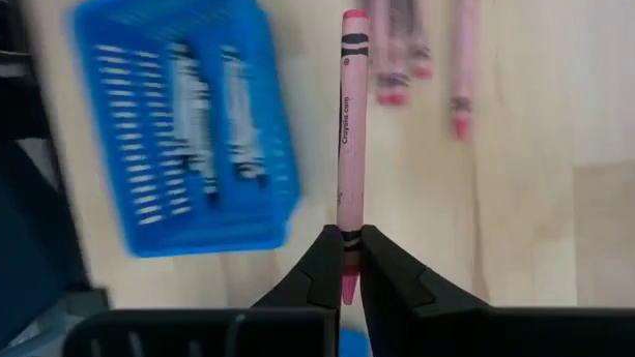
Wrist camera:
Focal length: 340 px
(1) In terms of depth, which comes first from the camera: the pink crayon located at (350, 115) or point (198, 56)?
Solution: the pink crayon located at (350, 115)
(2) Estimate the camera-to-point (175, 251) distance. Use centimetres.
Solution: 19.2 cm
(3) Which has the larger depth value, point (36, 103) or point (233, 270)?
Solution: point (36, 103)
